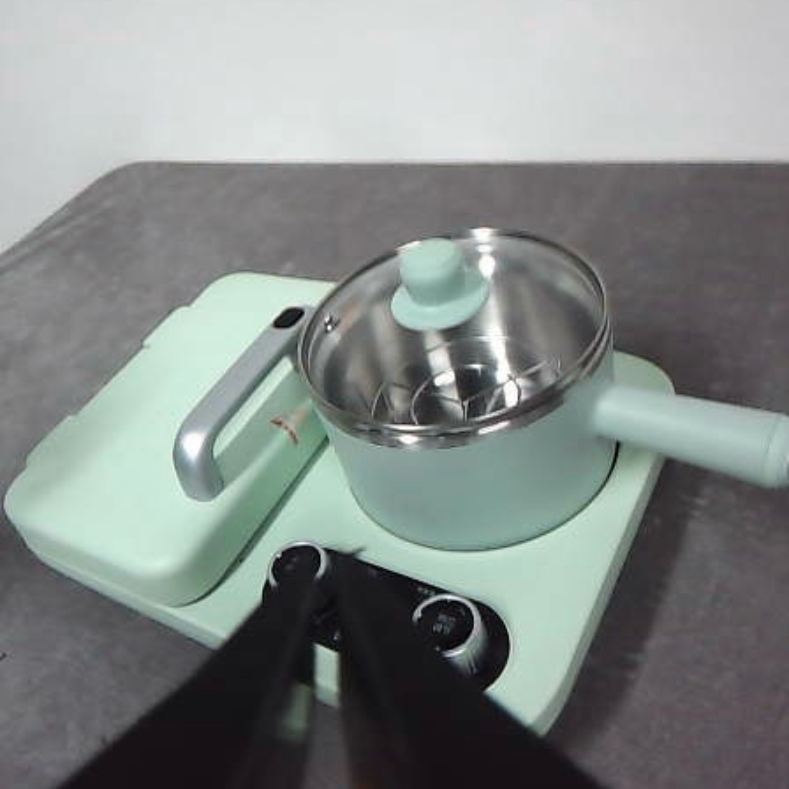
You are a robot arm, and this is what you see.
<question>Camera-to-lid at 457,339 range in mm? No need to be exact. Reply in plain English.</question>
<answer>Approximately 403 millimetres.</answer>
<question>Can u tell how long the lid at 457,339 is
Give it in mm. No need to be exact. Reply in plain English.</question>
<answer>I make the lid at 457,339 about 150 millimetres.</answer>
